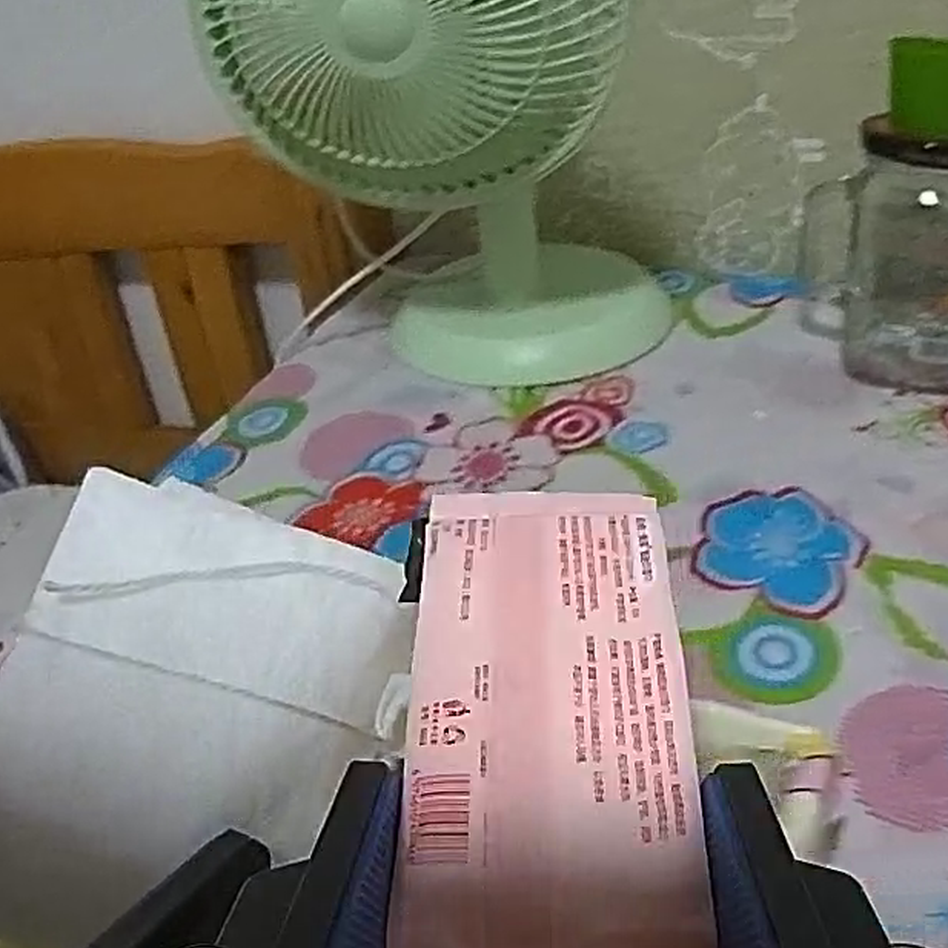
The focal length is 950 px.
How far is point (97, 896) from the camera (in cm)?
13.0
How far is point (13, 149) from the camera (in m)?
0.70
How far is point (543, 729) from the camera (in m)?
0.12
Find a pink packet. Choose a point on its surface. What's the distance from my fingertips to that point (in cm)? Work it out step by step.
Where the fingertips would meet: at (556, 813), depth ≈ 12.9 cm
Pink packet: at (552, 868), depth ≈ 10.9 cm
Ahead = object depth - fingertip depth = 10.9 - 12.9 = -2.0 cm
Right of the fingertips ≈ -0.1 cm
Down from the fingertips ≈ 0.1 cm
Distance = √(ahead² + right² + down²) = √((-2.0)² + (-0.1)² + 0.1²) = 2.0 cm
